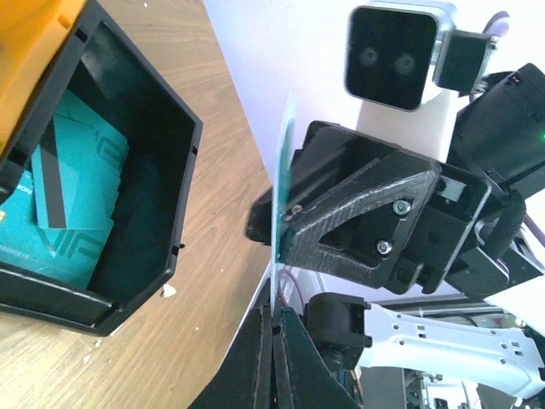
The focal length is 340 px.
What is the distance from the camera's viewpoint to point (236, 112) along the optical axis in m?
0.545

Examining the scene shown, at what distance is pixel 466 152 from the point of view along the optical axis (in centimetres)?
20.5

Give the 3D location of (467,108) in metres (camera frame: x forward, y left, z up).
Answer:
(0.205, -0.122, 0.062)

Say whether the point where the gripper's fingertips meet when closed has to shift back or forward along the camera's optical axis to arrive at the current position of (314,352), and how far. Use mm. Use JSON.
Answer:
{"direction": "back", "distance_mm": 29}

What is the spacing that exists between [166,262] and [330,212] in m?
0.141

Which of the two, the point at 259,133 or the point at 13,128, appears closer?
the point at 13,128

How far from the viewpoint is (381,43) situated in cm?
14.6

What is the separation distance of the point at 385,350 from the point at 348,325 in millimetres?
47

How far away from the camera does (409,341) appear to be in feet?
1.235

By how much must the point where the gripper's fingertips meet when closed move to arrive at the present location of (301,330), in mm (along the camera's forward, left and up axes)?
(-19, -6, 6)

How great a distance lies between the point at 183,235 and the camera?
0.369m

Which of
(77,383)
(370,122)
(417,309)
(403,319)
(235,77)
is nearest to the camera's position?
(370,122)

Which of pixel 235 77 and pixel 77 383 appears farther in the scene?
pixel 235 77

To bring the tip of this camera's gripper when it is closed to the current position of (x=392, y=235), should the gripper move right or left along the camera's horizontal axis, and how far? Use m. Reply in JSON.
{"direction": "right", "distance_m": 0.055}

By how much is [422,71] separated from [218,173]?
1.134 feet

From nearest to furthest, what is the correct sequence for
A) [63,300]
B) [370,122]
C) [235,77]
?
[370,122] < [63,300] < [235,77]

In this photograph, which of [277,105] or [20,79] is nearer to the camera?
[20,79]

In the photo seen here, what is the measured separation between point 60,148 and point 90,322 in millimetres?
124

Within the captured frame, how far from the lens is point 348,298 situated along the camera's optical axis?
424 millimetres

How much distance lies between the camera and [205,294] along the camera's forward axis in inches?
15.19

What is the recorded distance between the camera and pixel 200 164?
42.3 centimetres

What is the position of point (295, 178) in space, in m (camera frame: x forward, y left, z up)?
(0.137, -0.010, 0.012)

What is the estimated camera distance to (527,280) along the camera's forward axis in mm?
248

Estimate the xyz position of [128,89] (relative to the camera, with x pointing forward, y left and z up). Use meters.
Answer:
(0.258, 0.111, 0.092)

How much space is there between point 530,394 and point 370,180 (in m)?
0.392

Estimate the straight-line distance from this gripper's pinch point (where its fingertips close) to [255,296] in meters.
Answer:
0.409

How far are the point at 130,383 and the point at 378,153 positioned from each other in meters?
0.265
